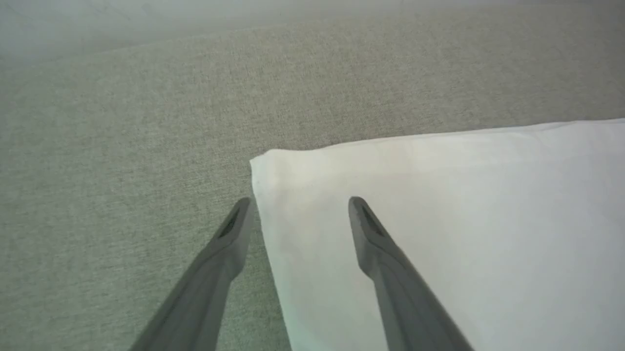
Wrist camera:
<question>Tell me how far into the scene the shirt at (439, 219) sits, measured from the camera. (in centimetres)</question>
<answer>About 14.1 cm</answer>
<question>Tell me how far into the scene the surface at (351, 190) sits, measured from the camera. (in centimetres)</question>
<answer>About 14.2 cm</answer>
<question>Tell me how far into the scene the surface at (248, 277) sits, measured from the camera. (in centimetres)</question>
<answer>About 12.7 cm</answer>
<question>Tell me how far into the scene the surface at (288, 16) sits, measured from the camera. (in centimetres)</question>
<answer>About 27.3 cm</answer>
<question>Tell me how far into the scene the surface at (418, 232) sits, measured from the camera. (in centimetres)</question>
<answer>About 13.8 cm</answer>
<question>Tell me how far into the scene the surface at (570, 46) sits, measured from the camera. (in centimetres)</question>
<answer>About 19.5 cm</answer>
